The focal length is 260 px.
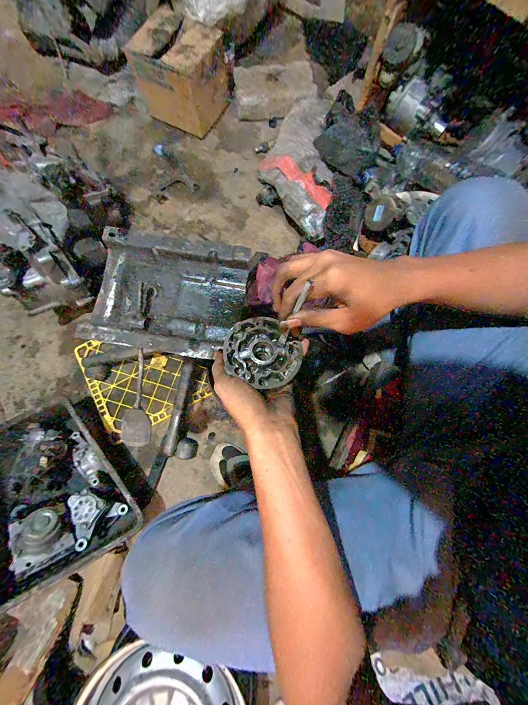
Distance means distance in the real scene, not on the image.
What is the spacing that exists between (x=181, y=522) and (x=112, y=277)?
354mm

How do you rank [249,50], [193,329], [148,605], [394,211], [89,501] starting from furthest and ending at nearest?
[249,50]
[394,211]
[89,501]
[193,329]
[148,605]

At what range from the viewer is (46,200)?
0.628 metres

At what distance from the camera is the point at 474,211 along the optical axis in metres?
0.648

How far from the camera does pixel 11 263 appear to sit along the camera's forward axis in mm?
573

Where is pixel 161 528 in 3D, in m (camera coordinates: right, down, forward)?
(-0.117, 0.198, 0.292)

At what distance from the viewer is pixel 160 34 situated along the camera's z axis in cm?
73.6

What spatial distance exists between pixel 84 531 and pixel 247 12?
1.481 metres

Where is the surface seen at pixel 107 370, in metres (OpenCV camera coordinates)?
(-0.462, 0.052, 0.761)

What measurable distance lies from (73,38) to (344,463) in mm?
1585

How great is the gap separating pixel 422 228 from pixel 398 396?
0.500 metres

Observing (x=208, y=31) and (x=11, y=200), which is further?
(x=208, y=31)

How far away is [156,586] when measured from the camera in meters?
0.264

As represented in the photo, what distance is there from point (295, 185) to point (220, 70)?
1.551 feet

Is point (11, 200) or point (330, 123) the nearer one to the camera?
point (11, 200)

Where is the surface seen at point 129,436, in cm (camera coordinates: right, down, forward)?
(-22.6, 14.0, 43.4)

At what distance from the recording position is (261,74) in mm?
848

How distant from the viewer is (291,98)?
0.864m

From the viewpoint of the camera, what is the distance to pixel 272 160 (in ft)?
2.474

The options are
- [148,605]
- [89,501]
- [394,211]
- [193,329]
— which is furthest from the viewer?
[394,211]

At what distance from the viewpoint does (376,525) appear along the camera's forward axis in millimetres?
371

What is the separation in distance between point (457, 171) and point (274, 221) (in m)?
0.523

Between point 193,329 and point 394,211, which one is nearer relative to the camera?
point 193,329
